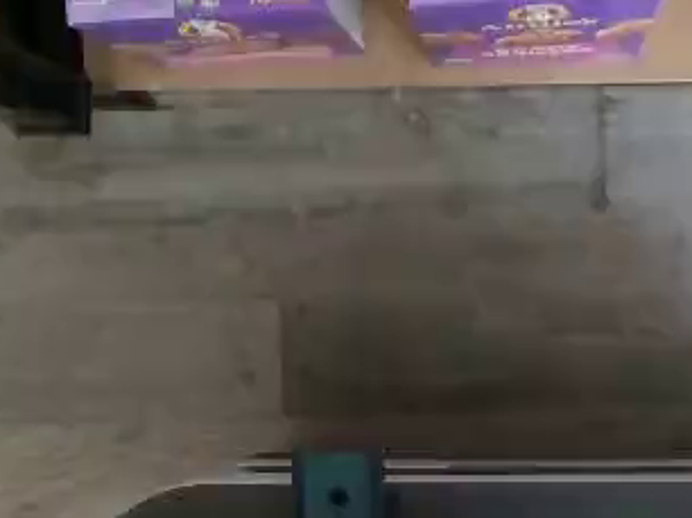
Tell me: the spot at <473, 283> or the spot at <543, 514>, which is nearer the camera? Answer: The spot at <543, 514>.
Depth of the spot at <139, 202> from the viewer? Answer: About 103.3 centimeters.
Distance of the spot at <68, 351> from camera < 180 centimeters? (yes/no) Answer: Yes.
